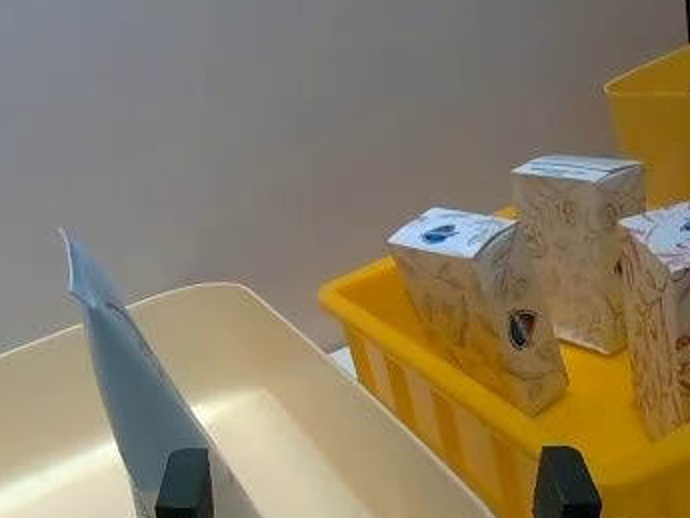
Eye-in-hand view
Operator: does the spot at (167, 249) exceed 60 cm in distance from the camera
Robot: No
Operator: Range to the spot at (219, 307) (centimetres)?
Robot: It's roughly 46.7 cm from the lens.
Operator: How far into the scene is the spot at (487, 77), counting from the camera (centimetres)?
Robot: Around 52.7 cm.
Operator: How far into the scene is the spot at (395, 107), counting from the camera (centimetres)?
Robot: 50.6 cm.
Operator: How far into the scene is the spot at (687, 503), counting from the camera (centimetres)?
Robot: 24.8 cm or so.
